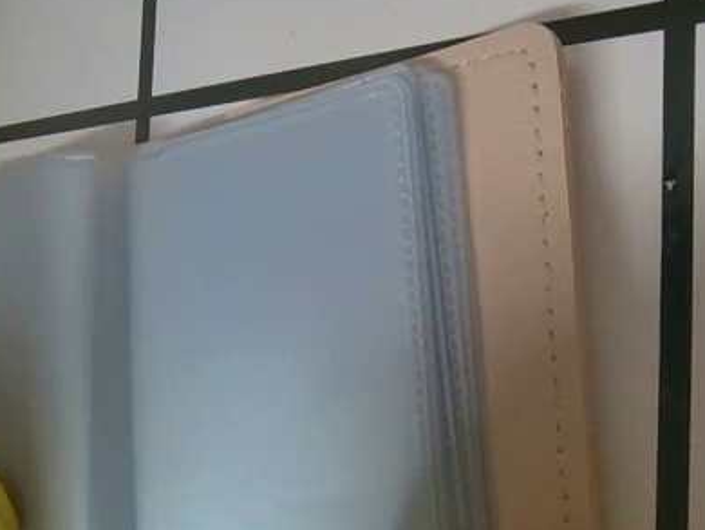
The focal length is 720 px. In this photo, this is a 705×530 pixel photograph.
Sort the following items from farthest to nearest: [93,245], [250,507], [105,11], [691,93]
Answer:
1. [105,11]
2. [93,245]
3. [250,507]
4. [691,93]

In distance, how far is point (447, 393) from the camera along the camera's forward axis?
3.83 inches

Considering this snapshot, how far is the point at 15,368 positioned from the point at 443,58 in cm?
10.1

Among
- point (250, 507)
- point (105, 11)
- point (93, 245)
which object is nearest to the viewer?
point (250, 507)

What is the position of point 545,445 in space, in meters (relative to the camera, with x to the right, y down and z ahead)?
(0.025, 0.024, 0.091)

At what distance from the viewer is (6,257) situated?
5.85 inches

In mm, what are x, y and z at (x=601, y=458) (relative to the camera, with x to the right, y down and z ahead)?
(33, 25, 90)

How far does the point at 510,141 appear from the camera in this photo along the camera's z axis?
0.099 m

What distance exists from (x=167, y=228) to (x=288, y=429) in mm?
43

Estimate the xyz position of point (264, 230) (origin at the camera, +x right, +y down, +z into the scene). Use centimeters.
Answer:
(-1.4, -0.5, 11.7)

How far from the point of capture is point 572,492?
89 mm

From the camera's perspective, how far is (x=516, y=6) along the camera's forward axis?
0.105 m

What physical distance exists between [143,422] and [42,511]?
29 mm

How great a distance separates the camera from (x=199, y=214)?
0.411 feet

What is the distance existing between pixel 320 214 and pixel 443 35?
33 millimetres

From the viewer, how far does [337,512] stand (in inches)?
4.12

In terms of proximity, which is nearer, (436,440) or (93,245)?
(436,440)

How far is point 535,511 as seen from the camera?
0.296 feet

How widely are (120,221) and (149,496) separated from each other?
0.164 feet

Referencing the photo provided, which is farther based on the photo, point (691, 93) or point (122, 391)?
point (122, 391)

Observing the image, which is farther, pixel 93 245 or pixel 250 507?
pixel 93 245

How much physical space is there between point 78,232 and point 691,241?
10.5cm

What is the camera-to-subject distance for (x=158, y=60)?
145 millimetres
